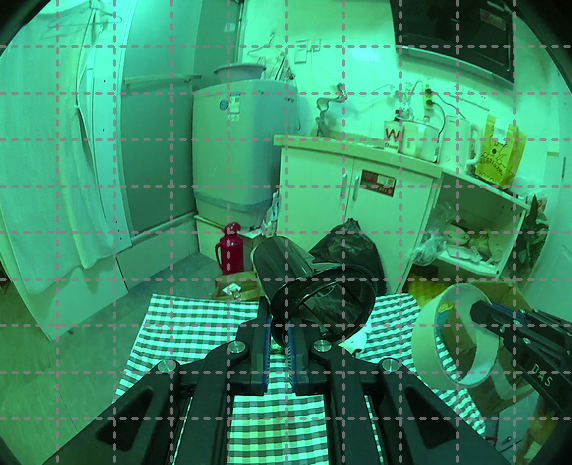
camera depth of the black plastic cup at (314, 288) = 3.8 inches.
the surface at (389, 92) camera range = 38.5 inches.
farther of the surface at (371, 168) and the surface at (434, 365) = The surface at (371, 168).
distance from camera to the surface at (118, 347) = 28.6 inches.
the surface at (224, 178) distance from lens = 44.1 inches.
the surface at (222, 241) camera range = 42.5 inches.
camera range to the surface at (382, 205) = 34.0 inches.
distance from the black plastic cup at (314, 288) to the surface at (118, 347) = 44.4 inches.
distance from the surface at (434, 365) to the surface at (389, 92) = 52.1 inches.
